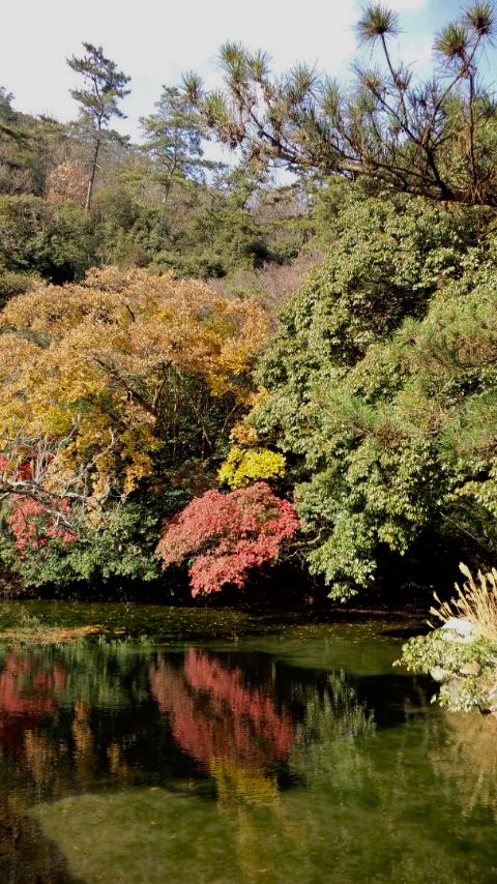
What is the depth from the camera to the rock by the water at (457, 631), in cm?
688.1
